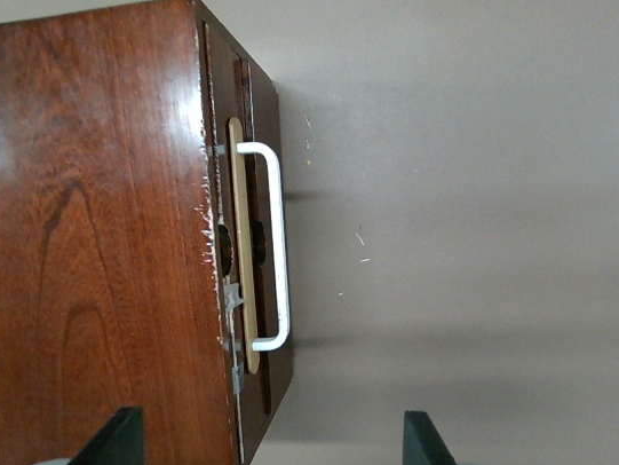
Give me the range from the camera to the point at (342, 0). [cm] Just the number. 48.0
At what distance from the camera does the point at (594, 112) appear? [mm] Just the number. 451
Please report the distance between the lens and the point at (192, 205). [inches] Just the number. 11.8
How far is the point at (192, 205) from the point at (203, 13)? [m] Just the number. 0.130
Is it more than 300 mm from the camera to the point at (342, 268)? Yes
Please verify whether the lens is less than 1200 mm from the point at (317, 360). Yes
